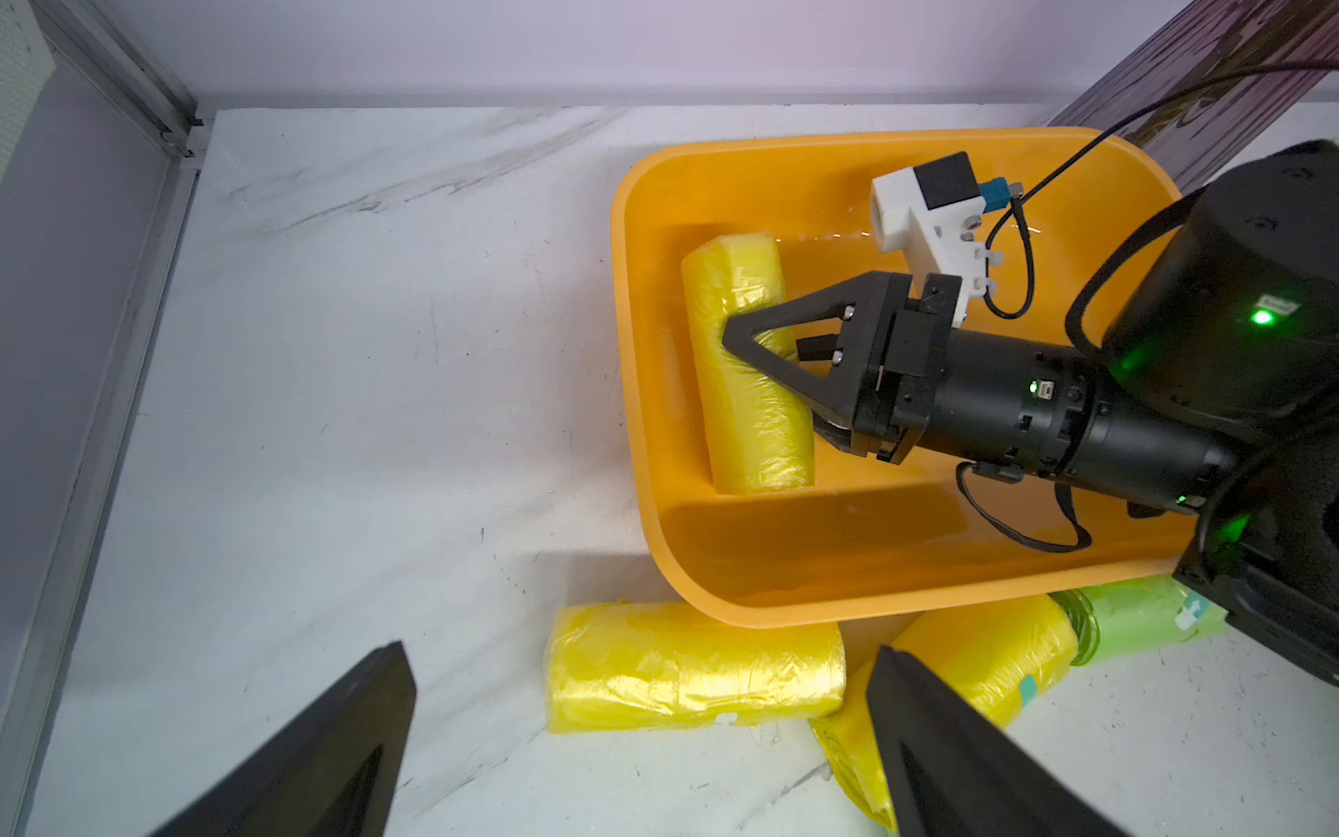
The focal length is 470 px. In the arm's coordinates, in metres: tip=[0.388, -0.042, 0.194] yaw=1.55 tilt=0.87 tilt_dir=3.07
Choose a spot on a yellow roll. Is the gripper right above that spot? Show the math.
Yellow roll: at (648, 667)
Where the gripper would land: (646, 648)
Error right in the picture ≈ 0.002 m
Error up in the picture ≈ -0.008 m
Picture right, in the arm's axes = (cos(yaw), sin(yaw)) = (cos(1.55), sin(1.55)) = (0.021, 1.000)
Picture up, in the arm's axes = (-sin(yaw), cos(yaw)) = (-1.000, 0.021)
Move = error right × picture right + error up × picture up = 0.002 × (0.021, 1.000) + (-0.008) × (-1.000, 0.021) = (0.008, 0.002) m
New position = tip + move = (0.388, -0.042) + (0.008, 0.002) = (0.396, -0.040) m
Distance to move = √(0.008² + 0.002²) = 0.008 m
Lined up (within 0.02 m)? 0.008 < 0.02, so yes
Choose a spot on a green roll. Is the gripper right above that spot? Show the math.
Green roll: at (1141, 614)
Where the gripper would land: (646, 648)
Error right in the picture ≈ 0.241 m
Error up in the picture ≈ 0.012 m
Picture right, in the arm's axes = (cos(yaw), sin(yaw)) = (cos(1.55), sin(1.55)) = (0.021, 1.000)
Picture up, in the arm's axes = (-sin(yaw), cos(yaw)) = (-1.000, 0.021)
Move = error right × picture right + error up × picture up = 0.241 × (0.021, 1.000) + 0.012 × (-1.000, 0.021) = (-0.007, 0.241) m
New position = tip + move = (0.388, -0.042) + (-0.007, 0.241) = (0.381, 0.199) m
Distance to move = √((-0.007)² + 0.241²) = 0.241 m
Lined up (within 0.02 m)? 0.241 ≥ 0.02, so no
